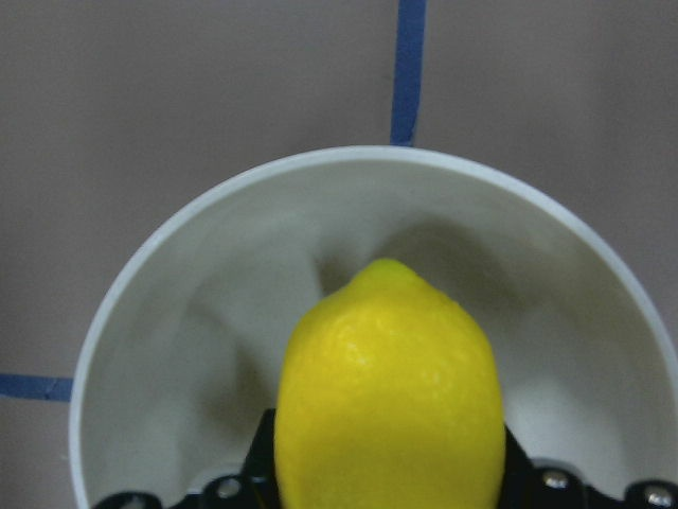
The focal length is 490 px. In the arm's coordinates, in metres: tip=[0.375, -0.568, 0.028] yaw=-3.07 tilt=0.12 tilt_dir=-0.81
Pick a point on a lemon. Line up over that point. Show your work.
Lemon: pixel (387, 393)
Spot straight below the gripper: (378, 402)
Error right in the image ≈ 0.003 m
Error up in the image ≈ 0.027 m
Image right, in the arm's axes = (cos(yaw), sin(yaw)) = (cos(-3.07), sin(-3.07)) = (-0.997, -0.072)
Image up, in the arm's axes = (-sin(yaw), cos(yaw)) = (0.072, -0.997)
Move = error right × image right + error up × image up = 0.003 × (-0.997, -0.072) + 0.027 × (0.072, -0.997) = (-0.001, -0.027) m
Goal = tip + move = (0.375, -0.568) + (-0.001, -0.027) = (0.374, -0.595) m
Length of the move = √((-0.001)² + (-0.027)²) = 0.027 m
Lined up to begin with (within 0.02 m)? 0.027 ≥ 0.02, so no
